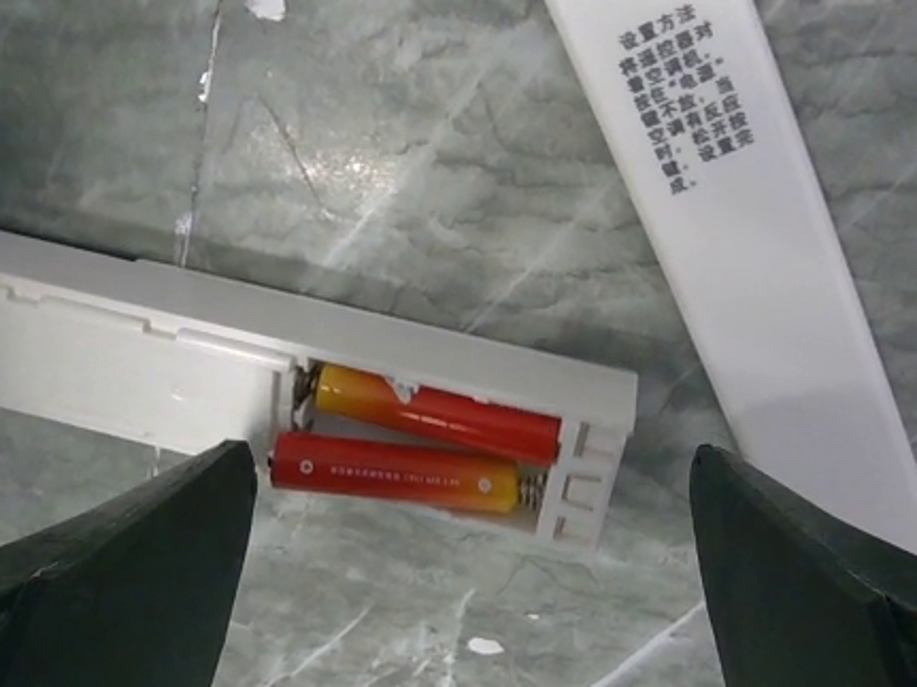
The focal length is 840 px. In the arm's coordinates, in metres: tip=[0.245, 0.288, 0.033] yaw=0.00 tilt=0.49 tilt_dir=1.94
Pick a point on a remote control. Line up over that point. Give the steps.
Remote control: at (77, 339)
Spot straight below the gripper: (468, 463)
Gap right in the image ≈ -0.071 m
Gap up in the image ≈ 0.020 m
Image right, in the arm's axes = (cos(yaw), sin(yaw)) = (cos(0.00), sin(0.00)) = (1.000, 0.000)
Image up, in the arm's axes = (-sin(yaw), cos(yaw)) = (0.000, 1.000)
Move = gap right · image right + gap up · image up = -0.071 · (1.000, 0.000) + 0.020 · (0.000, 1.000) = (-0.071, 0.020) m
Target = tip + move = (0.245, 0.288) + (-0.071, 0.020) = (0.174, 0.308) m
Length of the move = √((-0.071)² + 0.020²) = 0.074 m
Already lined up (within 0.02 m)? 0.074 ≥ 0.02, so no
